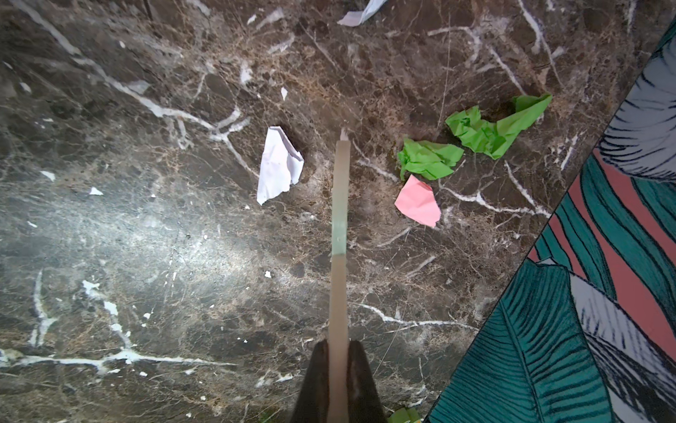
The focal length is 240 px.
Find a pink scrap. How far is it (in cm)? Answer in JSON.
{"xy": [419, 201], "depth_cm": 23.9}
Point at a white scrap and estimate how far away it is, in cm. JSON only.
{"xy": [279, 165], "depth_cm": 20.2}
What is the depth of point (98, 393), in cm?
23.5
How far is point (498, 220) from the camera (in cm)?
29.2
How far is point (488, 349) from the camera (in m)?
0.397
